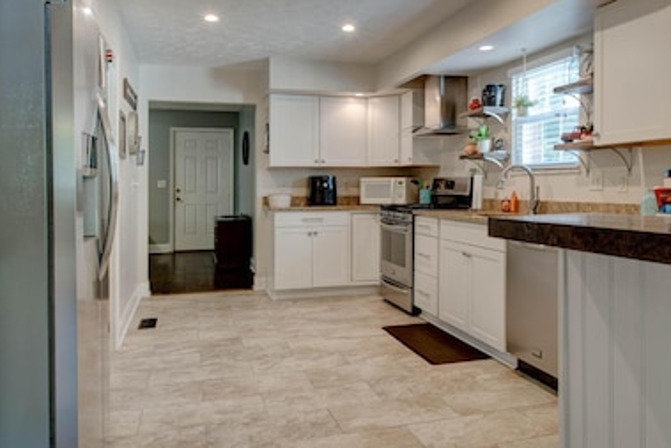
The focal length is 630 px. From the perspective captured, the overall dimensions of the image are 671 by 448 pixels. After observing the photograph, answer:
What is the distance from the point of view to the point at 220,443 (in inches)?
112

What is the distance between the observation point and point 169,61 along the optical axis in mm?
6800

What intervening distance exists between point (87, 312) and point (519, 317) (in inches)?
94.6

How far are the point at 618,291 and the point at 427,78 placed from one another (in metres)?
4.69

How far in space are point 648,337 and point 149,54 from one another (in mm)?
5977

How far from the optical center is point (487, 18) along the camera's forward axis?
13.6ft

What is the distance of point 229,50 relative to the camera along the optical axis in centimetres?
623

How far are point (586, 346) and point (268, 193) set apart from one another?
221 inches

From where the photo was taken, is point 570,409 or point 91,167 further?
point 91,167

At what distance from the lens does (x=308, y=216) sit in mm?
6447

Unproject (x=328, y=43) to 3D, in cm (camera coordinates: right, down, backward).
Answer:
(-5, -164, -587)

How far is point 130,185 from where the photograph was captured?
229 inches

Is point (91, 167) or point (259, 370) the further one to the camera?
point (259, 370)

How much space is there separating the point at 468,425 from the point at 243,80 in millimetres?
5284

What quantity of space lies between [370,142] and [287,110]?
3.03 feet

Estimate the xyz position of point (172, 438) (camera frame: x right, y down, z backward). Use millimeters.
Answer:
(-725, 969, -2929)

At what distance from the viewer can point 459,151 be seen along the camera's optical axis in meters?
5.99

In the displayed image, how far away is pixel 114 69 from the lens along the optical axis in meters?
4.49

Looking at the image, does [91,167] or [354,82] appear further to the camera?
[354,82]

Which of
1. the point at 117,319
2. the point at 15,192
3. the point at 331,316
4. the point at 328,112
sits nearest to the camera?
the point at 15,192

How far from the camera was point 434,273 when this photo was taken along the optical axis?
4987mm

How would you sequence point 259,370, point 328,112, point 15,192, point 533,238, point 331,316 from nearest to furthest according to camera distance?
point 533,238 → point 15,192 → point 259,370 → point 331,316 → point 328,112

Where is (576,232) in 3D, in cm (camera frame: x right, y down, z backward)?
(52, 2, -132)
